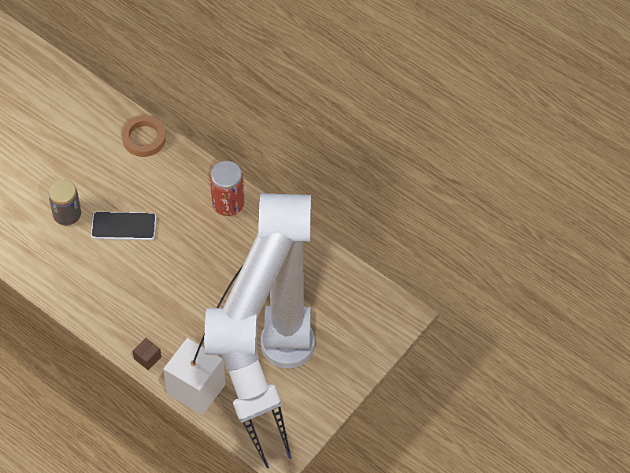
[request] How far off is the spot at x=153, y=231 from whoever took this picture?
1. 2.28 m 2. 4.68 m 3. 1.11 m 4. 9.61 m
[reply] 2.
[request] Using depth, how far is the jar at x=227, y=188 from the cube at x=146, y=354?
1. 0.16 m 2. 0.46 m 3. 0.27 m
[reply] 2.
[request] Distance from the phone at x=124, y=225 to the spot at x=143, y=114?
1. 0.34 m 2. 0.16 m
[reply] 1.
